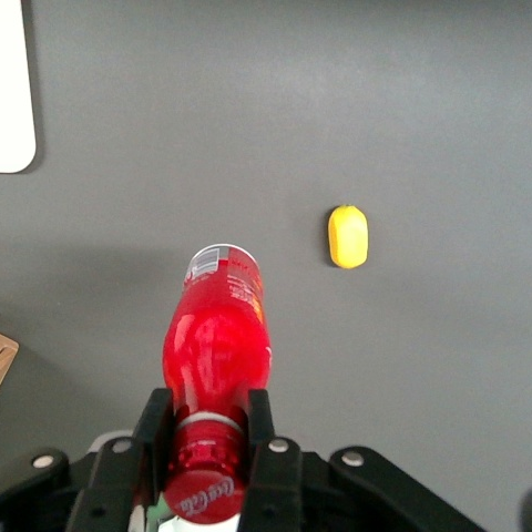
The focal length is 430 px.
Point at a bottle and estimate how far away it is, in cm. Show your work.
Position in the image: (216, 331)
Edges: (165, 384), (266, 384)
Span in the image = 266 − 165 = 101 px
Actual span ≈ 4.2 cm
Depth = focal length × actual span ÷ span in the image = 430 × 4.2 ÷ 101 = 17.9 cm
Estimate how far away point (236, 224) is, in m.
0.562
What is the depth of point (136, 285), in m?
0.581
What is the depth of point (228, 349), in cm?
17.4
